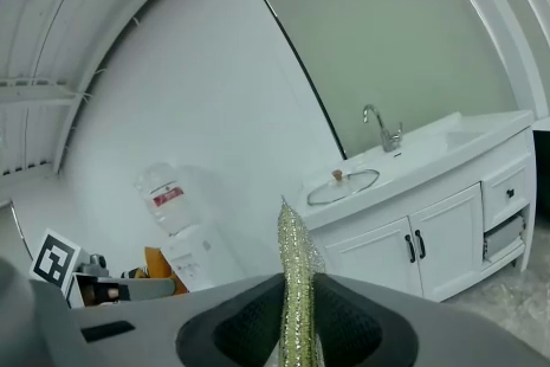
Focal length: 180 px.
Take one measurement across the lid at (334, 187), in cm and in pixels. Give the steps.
True size ≈ 31.3 cm
Opposite edges: (308, 198), (375, 171)
Apparent size = sqrt((375 - 308)^2 + (198 - 171)^2) = 72 px
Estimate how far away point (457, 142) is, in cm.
67.0
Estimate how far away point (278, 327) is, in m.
0.087
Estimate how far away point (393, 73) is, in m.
0.933
